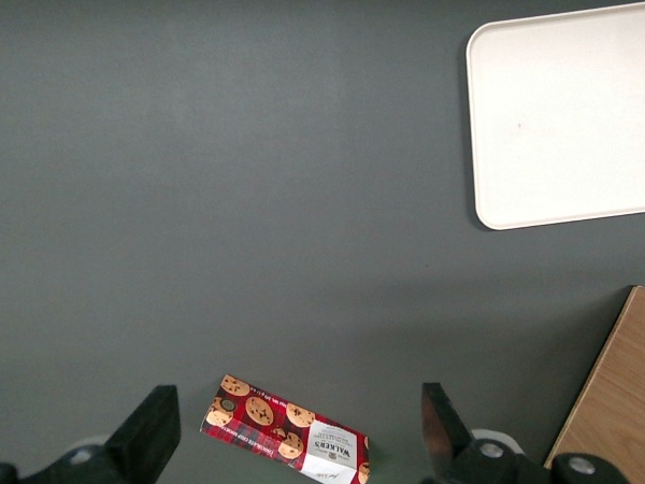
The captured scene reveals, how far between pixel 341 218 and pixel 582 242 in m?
0.34

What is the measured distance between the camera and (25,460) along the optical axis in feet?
2.13

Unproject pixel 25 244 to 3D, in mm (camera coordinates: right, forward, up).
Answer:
(-423, 595, -4)

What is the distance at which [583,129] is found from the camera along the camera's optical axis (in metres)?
0.56

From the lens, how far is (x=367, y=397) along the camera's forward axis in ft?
2.05

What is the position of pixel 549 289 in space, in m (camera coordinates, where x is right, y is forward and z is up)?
(0.329, 0.594, -0.069)

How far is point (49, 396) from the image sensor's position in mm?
631

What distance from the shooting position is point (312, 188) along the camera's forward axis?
1.892 ft

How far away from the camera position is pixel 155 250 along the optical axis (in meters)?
0.59

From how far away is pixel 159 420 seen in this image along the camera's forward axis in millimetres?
130

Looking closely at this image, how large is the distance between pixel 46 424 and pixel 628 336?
866 millimetres

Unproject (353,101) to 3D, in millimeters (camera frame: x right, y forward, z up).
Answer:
(41, 557, 186)

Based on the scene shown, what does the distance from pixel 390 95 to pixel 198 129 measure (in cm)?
26.2

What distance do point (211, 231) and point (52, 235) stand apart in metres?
0.23

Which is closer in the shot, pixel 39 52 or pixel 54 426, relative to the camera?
pixel 39 52

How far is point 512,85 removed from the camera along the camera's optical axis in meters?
0.55

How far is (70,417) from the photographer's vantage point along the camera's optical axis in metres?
0.64

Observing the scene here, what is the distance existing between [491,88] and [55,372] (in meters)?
0.75

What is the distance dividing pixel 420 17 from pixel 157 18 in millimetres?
340

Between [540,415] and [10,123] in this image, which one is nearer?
[10,123]
